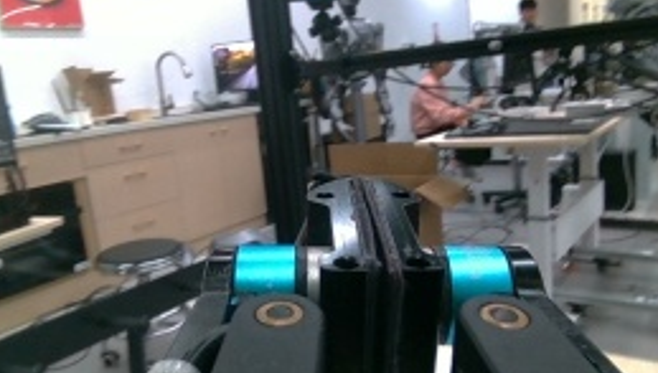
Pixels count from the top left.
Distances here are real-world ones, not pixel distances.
Please give distance of the spot at pixel 44,285 from the spot at pixel 113,120.
104 centimetres
Let me know whether the spot at pixel 44,285 is farther from the camera than 400 centimetres.
No
How far is the spot at pixel 113,120 from where the picture was taken?
315 centimetres
Find the depth of the spot at pixel 341,107.
395 centimetres
What is the direct line distance between the spot at pixel 425,186 and the spot at pixel 49,31?
234 centimetres
Tell me whether the spot at pixel 156,59 is closer to the camera than the spot at pixel 295,285.
No
